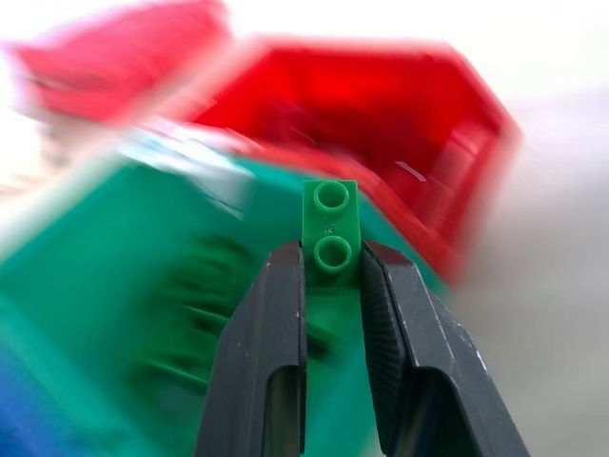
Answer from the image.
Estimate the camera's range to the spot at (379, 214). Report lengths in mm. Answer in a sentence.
The spot at (379, 214) lies at roughly 148 millimetres from the camera.

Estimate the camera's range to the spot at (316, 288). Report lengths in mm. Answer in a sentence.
The spot at (316, 288) lies at roughly 93 millimetres from the camera.

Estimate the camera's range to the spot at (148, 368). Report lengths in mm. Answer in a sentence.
The spot at (148, 368) lies at roughly 182 millimetres from the camera.

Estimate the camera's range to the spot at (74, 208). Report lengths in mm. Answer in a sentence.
The spot at (74, 208) lies at roughly 182 millimetres from the camera.

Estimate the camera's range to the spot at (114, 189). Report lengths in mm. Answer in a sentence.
The spot at (114, 189) lies at roughly 192 millimetres from the camera.

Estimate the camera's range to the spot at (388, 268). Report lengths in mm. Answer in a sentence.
The spot at (388, 268) lies at roughly 76 millimetres from the camera.

